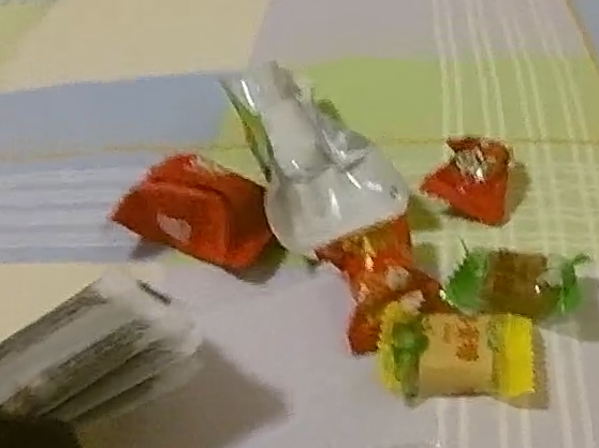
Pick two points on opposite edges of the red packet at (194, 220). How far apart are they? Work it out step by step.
Physical span ≈ 3.5 cm
Endpoints: (183, 252), (216, 163)
Apparent span = √((216 − 183)² + (252 − 163)²) = 95 px
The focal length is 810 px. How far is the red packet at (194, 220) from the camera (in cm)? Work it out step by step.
Distance = focal length × physical span / apparent span = 810 × 3.5 / 95 = 29.8 cm
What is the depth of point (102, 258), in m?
0.296
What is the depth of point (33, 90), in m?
0.409
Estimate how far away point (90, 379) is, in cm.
20.1
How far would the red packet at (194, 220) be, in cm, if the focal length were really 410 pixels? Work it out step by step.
Distance = focal length × physical span / apparent span = 410 × 3.5 / 95 = 15.1 cm
